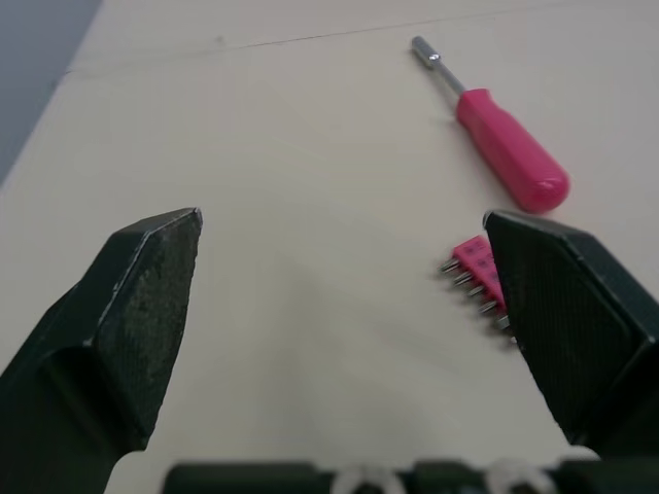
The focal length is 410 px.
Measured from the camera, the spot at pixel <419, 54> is 305 mm away.
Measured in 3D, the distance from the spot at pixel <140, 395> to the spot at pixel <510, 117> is 222 mm.
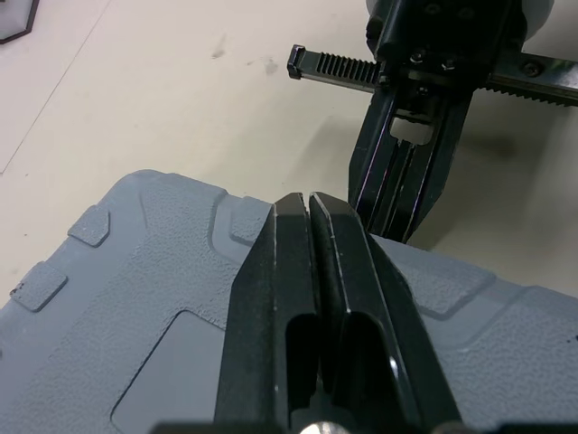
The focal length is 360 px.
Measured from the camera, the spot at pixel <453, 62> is 110 mm away.
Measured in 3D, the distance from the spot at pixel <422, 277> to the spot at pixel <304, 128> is 113 mm.
